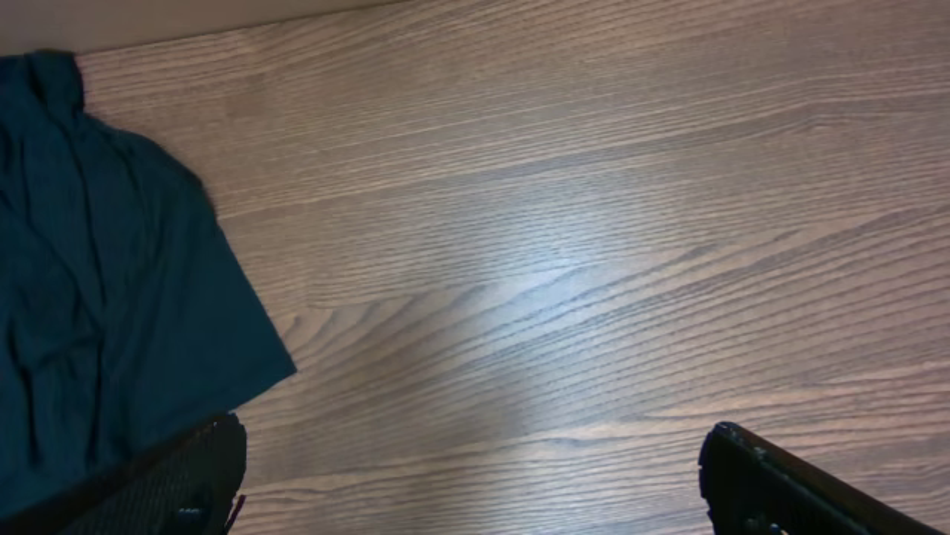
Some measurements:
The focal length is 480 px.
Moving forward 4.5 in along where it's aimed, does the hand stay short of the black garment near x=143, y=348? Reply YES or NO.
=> YES
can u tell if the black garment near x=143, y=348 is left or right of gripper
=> left
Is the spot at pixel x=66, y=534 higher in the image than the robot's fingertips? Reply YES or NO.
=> NO
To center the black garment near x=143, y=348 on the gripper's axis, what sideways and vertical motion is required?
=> left: 10.1 in; down: 5.7 in
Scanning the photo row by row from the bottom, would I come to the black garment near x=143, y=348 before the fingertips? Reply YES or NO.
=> NO
